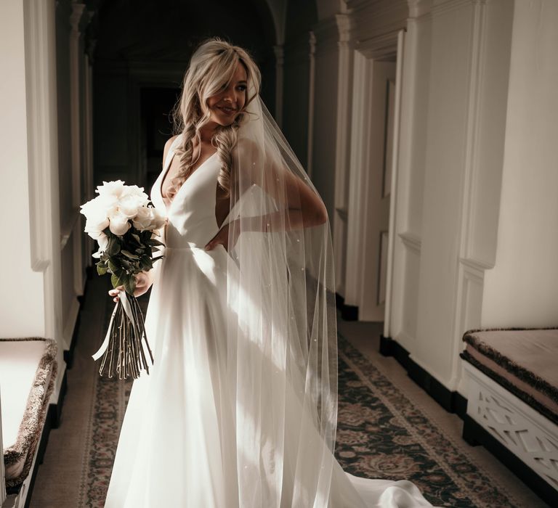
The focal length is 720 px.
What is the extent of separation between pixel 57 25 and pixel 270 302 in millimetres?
3424

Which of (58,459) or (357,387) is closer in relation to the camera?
(58,459)

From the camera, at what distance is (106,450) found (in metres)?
4.03

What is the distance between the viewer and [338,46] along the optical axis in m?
7.07

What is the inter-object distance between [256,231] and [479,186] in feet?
6.94

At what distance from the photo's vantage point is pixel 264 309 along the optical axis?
2842 mm

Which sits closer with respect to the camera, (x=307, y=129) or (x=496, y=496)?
(x=496, y=496)

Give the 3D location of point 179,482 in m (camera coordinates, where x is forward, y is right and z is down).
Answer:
(2.78, -0.38, 0.88)

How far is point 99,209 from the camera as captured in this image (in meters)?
2.63

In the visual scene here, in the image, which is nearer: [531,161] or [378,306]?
[531,161]

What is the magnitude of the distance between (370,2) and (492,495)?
426 centimetres

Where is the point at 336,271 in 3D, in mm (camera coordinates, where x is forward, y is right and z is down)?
(7688, 613, 189)

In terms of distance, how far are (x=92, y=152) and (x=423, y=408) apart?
6874 mm

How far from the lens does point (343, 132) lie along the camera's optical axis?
7316mm

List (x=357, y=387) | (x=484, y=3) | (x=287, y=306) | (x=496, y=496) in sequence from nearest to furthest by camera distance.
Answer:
(x=287, y=306)
(x=496, y=496)
(x=484, y=3)
(x=357, y=387)

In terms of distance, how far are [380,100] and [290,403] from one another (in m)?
4.40

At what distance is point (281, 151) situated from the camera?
9.66ft

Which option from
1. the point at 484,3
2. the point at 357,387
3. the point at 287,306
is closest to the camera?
the point at 287,306

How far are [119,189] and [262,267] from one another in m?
0.63

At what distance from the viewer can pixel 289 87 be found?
948 cm

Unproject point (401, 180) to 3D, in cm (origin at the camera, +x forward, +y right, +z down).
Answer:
(566, 96, -58)

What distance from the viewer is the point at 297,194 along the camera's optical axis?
2834 millimetres

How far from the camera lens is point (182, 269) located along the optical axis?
2881 mm
